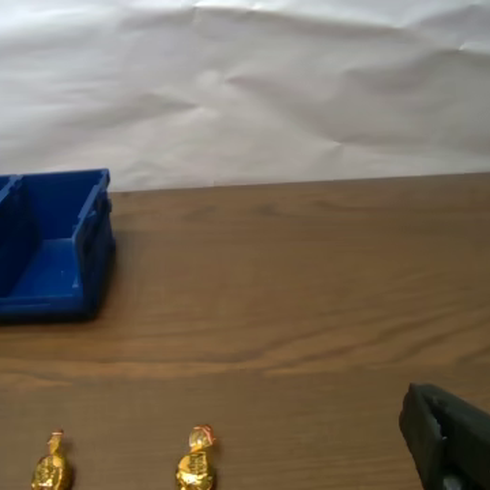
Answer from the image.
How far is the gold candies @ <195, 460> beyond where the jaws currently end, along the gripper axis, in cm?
9.3 centimeters more.
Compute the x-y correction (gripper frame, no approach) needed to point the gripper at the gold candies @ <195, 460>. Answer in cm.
Shift 0.5 centimeters to the left and 15.3 centimeters down.
